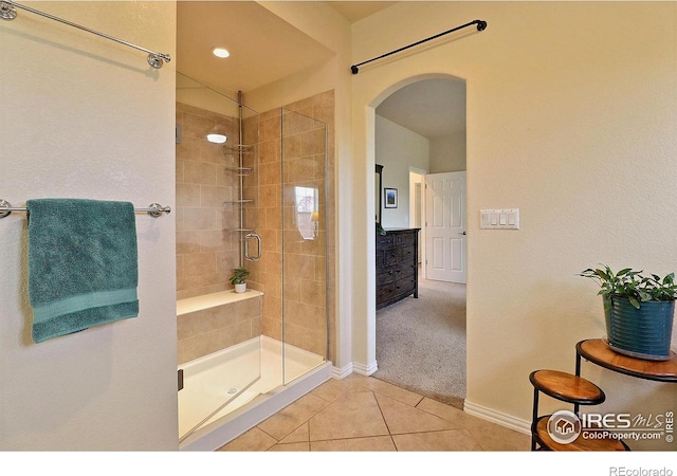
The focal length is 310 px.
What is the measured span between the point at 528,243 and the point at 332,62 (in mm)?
1916

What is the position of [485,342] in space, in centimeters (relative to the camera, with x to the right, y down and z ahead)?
(91, 65, 193)

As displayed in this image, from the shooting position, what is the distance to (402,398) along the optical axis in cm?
217

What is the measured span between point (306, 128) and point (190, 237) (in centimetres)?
141

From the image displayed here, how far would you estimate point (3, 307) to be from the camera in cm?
104

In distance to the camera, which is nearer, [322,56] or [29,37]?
[29,37]

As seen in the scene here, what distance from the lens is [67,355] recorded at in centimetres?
117

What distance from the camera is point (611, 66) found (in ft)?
4.98

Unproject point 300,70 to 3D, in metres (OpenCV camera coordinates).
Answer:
(-0.32, -1.42, 2.63)

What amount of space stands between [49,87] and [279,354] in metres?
2.38

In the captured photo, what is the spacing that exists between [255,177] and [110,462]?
2.36 meters

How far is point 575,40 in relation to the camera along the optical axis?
1604 mm

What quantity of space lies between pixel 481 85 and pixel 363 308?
5.81 ft

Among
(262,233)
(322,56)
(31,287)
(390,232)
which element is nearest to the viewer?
(31,287)

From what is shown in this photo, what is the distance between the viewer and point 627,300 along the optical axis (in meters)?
1.28

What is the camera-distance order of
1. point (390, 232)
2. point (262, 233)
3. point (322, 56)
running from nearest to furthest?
point (322, 56)
point (262, 233)
point (390, 232)

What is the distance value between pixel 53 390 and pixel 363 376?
1.94 meters

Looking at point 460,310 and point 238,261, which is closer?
point 238,261

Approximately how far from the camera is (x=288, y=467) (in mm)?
1064

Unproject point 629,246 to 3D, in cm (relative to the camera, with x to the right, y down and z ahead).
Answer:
(141, 4, 149)

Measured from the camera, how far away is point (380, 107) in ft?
14.6

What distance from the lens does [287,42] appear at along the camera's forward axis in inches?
87.6

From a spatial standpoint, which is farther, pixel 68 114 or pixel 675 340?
pixel 675 340
